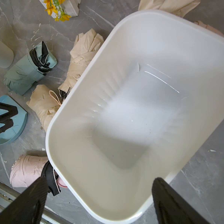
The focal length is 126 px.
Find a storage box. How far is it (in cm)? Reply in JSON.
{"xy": [49, 135], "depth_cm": 19.3}
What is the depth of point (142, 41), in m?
0.210
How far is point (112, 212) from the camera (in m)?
0.160
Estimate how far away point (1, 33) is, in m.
0.479
